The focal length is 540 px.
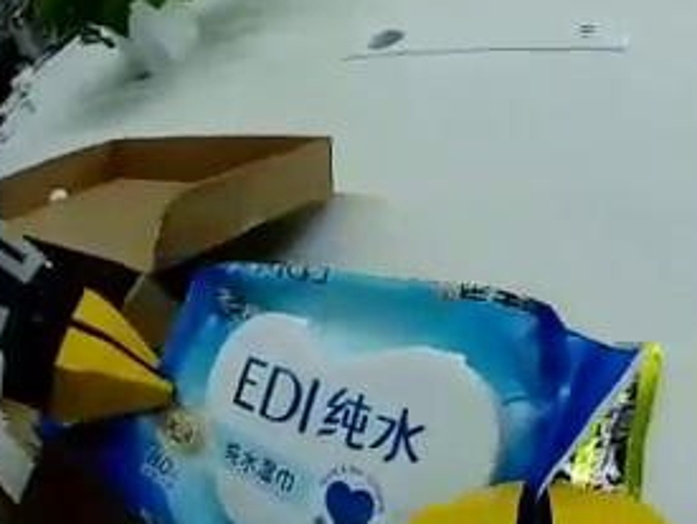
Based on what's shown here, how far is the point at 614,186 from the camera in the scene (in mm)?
286

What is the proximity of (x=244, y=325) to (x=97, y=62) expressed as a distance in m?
1.218

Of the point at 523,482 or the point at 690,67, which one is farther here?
the point at 690,67

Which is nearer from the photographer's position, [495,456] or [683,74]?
[495,456]

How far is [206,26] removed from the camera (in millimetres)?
885

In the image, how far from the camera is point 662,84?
1.087 ft

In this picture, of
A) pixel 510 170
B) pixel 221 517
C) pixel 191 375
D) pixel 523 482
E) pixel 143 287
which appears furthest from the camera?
pixel 510 170

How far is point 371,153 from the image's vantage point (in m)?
0.402

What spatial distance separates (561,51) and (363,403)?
0.384 m

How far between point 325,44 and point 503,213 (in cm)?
39.0

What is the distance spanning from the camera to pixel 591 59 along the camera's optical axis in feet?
1.267

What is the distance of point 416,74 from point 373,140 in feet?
0.321

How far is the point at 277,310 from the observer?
187 mm

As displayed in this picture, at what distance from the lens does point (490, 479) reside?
118mm

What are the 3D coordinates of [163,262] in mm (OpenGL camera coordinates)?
(-94, 0, -256)

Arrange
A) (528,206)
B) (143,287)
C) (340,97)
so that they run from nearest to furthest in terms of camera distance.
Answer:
1. (143,287)
2. (528,206)
3. (340,97)

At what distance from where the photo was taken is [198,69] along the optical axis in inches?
28.42

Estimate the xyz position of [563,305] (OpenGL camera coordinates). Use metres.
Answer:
(0.106, -0.022, -0.249)

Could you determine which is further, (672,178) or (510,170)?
(510,170)

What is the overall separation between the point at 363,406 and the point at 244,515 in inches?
2.21

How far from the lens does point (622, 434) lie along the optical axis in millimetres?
194

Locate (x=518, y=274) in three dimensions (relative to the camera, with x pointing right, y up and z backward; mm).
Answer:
(90, -7, -273)

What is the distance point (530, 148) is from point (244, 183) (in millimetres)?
189
